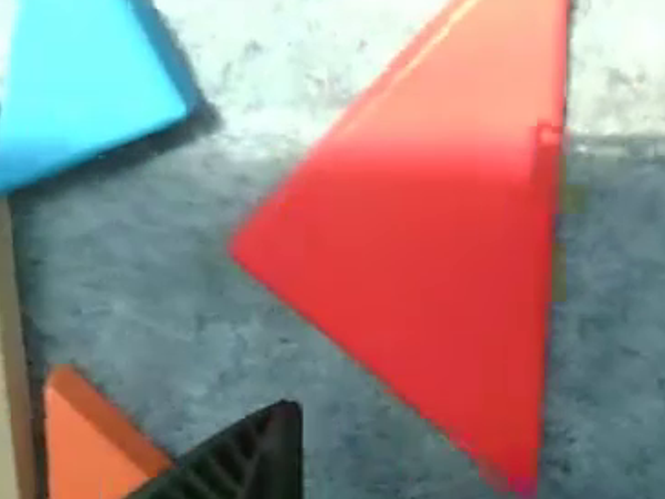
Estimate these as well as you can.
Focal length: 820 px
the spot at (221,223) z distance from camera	13.3 cm
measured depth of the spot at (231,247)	12.6 cm
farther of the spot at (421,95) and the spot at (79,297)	the spot at (79,297)
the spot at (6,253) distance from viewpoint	13.3 cm
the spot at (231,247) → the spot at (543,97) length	5.1 cm
